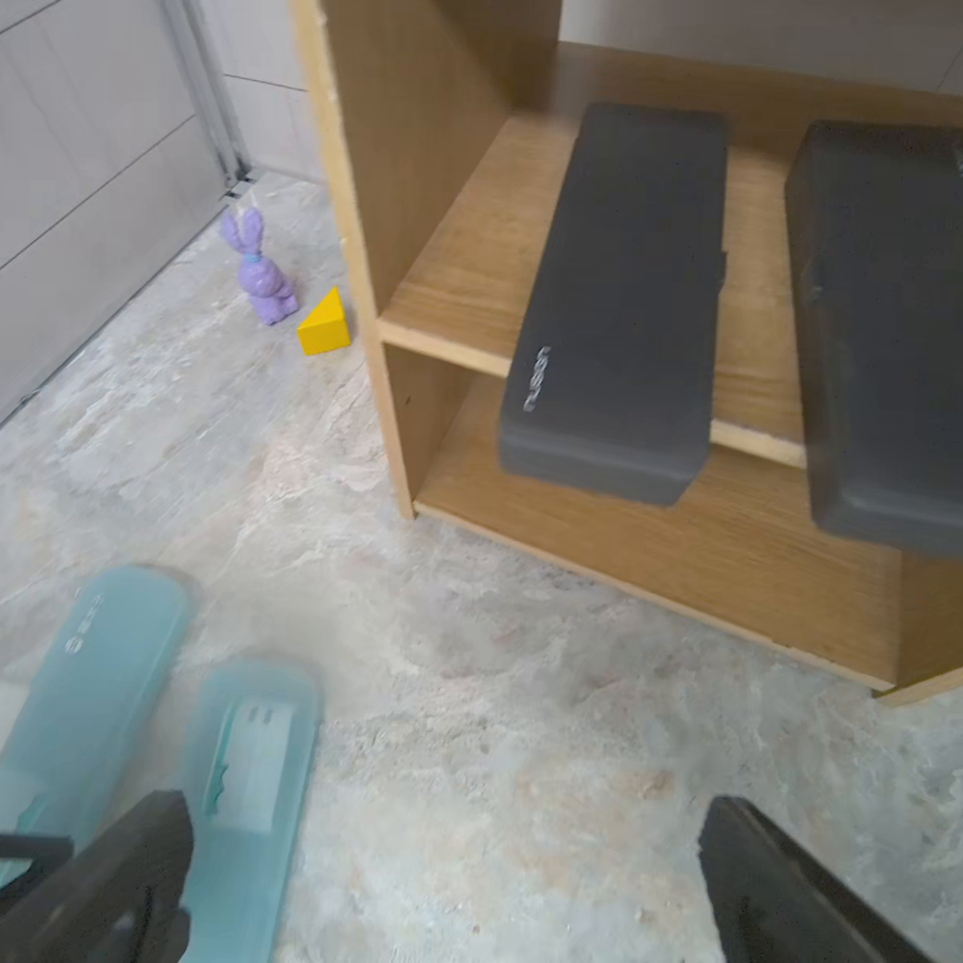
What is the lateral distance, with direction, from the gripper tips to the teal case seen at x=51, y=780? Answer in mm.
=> left 236
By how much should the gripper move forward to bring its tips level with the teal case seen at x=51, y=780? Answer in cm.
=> 15.3
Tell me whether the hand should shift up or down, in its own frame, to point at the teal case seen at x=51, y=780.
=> down
